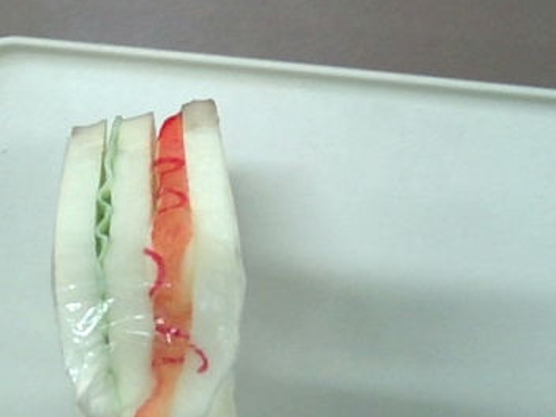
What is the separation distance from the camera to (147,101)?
0.279 metres

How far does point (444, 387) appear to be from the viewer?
29.3cm

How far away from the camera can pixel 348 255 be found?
0.939 feet

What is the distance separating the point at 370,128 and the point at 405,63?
0.103 ft

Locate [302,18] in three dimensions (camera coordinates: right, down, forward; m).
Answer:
(0.010, -0.084, 0.278)

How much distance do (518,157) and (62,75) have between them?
0.681ft

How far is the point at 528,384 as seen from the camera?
29.4cm

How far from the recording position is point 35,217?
28.1cm

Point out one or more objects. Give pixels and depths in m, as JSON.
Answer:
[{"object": "narrow wedge", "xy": [152, 291], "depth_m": 0.139}]

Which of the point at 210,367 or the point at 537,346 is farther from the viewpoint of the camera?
the point at 537,346

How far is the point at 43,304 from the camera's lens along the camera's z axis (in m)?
0.285

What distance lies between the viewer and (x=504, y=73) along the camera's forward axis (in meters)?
0.283

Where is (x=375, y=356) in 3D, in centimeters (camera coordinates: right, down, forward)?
(4.4, 6.9, 29.1)

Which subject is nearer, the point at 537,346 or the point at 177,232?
the point at 177,232

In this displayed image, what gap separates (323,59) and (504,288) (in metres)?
0.131

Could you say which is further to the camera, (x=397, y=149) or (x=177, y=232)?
(x=397, y=149)

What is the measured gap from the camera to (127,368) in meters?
0.127

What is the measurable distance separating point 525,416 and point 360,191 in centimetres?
12.9
